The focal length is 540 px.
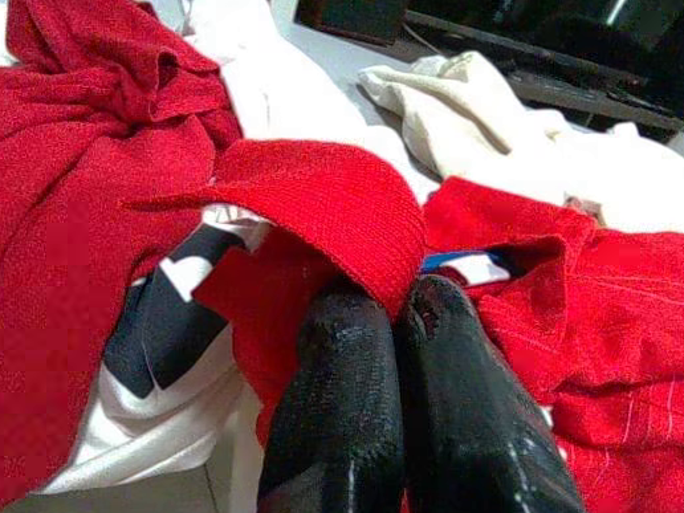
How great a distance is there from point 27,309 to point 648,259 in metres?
0.292

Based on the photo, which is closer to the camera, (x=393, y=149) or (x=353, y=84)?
(x=393, y=149)

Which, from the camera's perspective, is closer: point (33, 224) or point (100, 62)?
point (33, 224)

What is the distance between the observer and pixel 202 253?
0.223m

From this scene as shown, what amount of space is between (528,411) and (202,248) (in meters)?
0.184

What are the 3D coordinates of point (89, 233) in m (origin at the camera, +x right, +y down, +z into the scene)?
(-0.102, -0.009, 0.217)

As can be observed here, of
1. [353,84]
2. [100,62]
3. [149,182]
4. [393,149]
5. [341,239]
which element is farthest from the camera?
[353,84]

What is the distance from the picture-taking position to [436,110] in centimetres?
51.5

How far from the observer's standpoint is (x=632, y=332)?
212 mm

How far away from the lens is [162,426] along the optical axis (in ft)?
0.719

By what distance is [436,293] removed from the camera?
3.22 inches

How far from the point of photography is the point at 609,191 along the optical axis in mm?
462

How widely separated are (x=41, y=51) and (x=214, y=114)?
12.7 cm

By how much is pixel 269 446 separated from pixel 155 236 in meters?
0.185

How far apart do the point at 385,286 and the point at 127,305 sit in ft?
0.545

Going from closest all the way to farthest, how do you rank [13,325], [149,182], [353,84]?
[13,325] < [149,182] < [353,84]

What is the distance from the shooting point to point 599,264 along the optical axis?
27.2cm

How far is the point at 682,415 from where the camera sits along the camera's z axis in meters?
0.206

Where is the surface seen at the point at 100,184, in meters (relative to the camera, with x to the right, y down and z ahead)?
(-0.106, -0.032, 0.236)

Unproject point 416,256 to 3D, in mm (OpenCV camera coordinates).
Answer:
(13, 0, 92)

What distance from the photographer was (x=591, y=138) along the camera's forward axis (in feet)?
1.916

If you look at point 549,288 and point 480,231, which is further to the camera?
point 480,231

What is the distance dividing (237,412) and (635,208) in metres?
0.376
